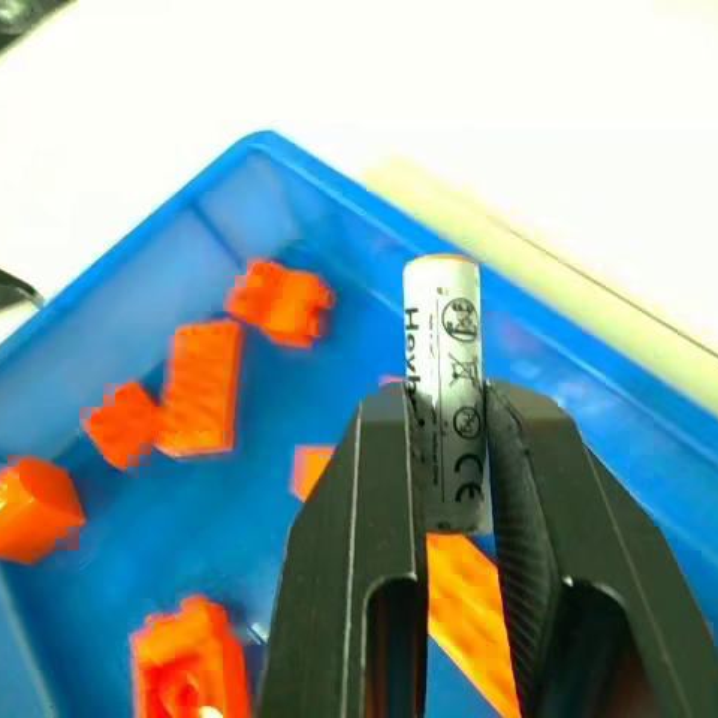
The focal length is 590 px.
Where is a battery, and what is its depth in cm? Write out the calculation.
Pixel: (442, 283)
Opposite edges: (438, 254), (451, 531)
Size in pixels = sqrt((451 - 438)**2 + (531 - 254)**2) = 277 px
Real size ~ 4.5 cm
Distance from the camera = focal length * real size / size in pixels = 590 * 4.5 / 277 = 9.6 cm
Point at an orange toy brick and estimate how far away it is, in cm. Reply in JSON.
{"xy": [15, 516], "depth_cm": 23.4}
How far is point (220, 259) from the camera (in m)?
0.279
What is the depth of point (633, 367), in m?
0.157
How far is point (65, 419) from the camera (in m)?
0.270
